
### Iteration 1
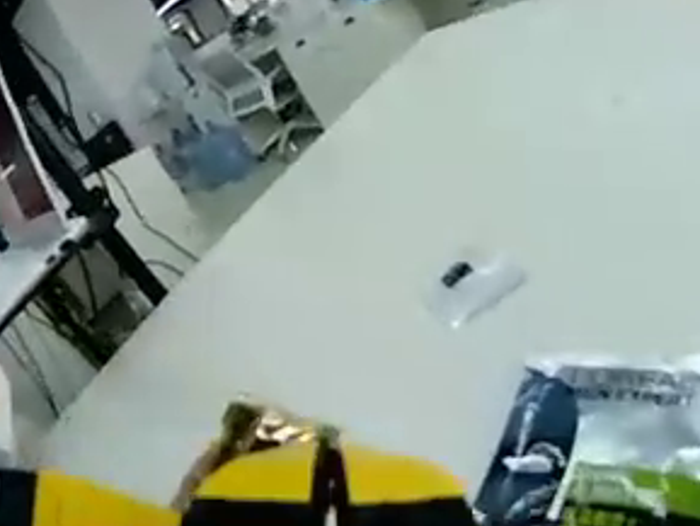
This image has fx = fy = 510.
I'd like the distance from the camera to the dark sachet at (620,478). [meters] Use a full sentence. The range from the camera to the dark sachet at (620,478) is 0.178m.
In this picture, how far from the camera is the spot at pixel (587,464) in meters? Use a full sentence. From where the picture was taken, the spot at pixel (587,464) is about 0.193m away.
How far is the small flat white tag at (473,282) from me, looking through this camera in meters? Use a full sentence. In camera coordinates, the small flat white tag at (473,282) has a depth of 0.339m.

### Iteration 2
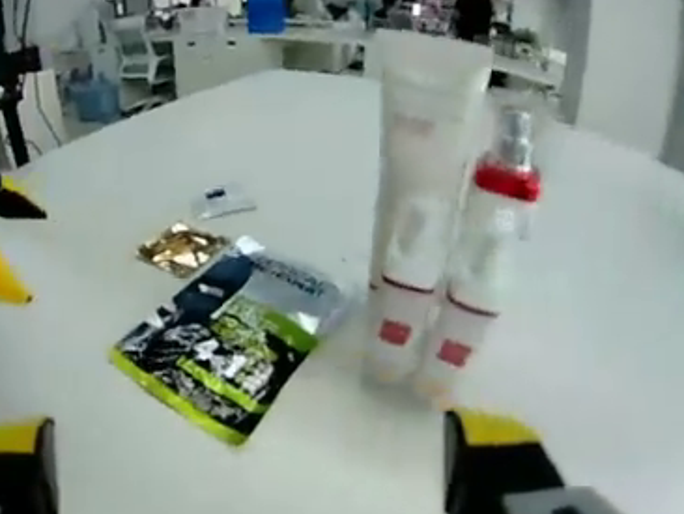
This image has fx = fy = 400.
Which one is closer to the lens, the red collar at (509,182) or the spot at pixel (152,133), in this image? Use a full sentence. Between the red collar at (509,182) and the spot at pixel (152,133), the one that comes first in depth is the red collar at (509,182).
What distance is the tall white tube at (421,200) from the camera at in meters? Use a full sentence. The depth of the tall white tube at (421,200) is 0.170m.
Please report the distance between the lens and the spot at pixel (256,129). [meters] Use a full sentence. In this image, the depth of the spot at pixel (256,129) is roughly 0.602m.

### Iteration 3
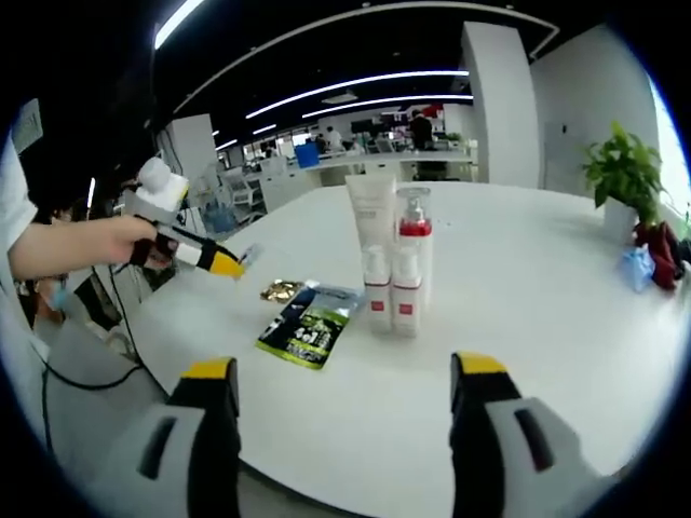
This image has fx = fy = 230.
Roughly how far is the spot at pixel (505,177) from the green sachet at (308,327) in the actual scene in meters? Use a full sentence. As the crow flies, the spot at pixel (505,177) to the green sachet at (308,327) is 2.737m.
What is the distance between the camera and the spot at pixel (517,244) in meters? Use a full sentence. The spot at pixel (517,244) lies at roughly 0.397m from the camera.

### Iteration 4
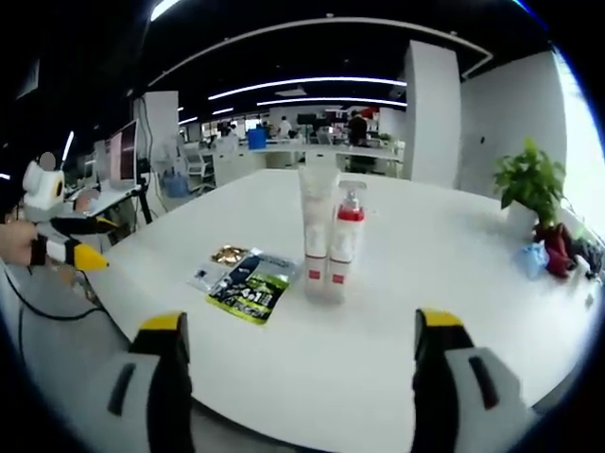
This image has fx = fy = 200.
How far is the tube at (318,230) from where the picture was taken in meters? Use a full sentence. The camera sees the tube at (318,230) at a depth of 0.246m.
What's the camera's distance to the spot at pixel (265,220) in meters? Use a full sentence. The distance between the lens and the spot at pixel (265,220) is 0.548m.
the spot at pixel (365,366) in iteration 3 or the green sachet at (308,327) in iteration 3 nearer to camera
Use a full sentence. Comparing the spot at pixel (365,366) in iteration 3 and the green sachet at (308,327) in iteration 3, the smaller distance from the camera belongs to the spot at pixel (365,366) in iteration 3.
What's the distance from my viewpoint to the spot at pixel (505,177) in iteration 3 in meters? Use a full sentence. The distance from the camera to the spot at pixel (505,177) in iteration 3 is 1.984m.
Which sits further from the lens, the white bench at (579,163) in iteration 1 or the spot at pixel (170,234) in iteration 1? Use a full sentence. Depth comparison of the spot at pixel (170,234) in iteration 1 and the white bench at (579,163) in iteration 1: the farther is the spot at pixel (170,234) in iteration 1.
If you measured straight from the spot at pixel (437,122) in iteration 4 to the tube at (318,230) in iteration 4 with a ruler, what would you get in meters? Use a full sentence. The distance of the spot at pixel (437,122) in iteration 4 from the tube at (318,230) in iteration 4 is about 2.721m.
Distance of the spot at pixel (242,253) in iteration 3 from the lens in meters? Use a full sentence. The estimated depth of the spot at pixel (242,253) in iteration 3 from the camera is 0.599m.
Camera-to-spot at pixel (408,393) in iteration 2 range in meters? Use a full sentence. The distance from the camera to the spot at pixel (408,393) in iteration 2 is 0.219m.
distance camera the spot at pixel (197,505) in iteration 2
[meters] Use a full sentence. The photo places the spot at pixel (197,505) in iteration 2 at a depth of 0.155m.
